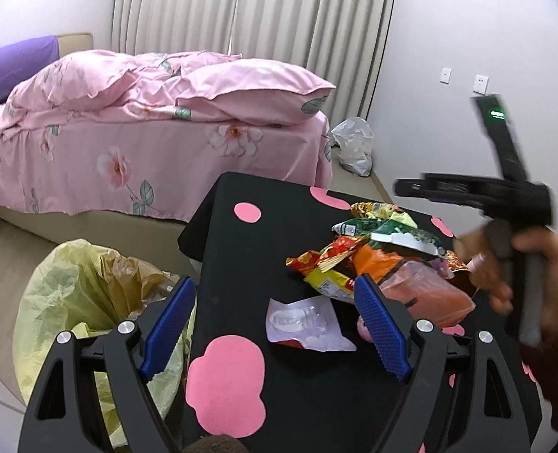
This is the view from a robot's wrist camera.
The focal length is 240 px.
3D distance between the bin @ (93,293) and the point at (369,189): 68 inches
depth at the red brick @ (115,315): Not visible
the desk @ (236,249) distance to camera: 11 inches
